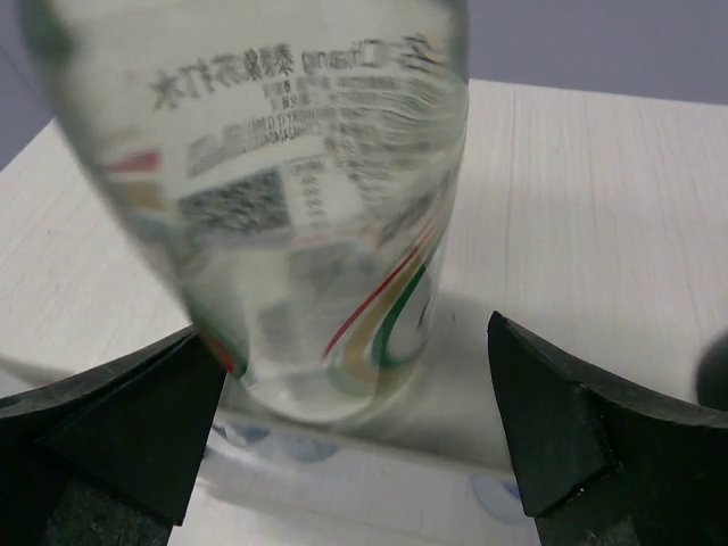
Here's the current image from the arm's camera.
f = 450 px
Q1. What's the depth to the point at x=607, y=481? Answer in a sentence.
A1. It's about 7.1 cm away.

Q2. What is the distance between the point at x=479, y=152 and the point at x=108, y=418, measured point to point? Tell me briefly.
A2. Estimated: 18.1 cm.

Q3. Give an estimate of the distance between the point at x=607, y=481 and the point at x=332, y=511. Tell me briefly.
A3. About 35.8 cm.

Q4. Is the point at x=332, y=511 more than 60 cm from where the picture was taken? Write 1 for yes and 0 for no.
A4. 0

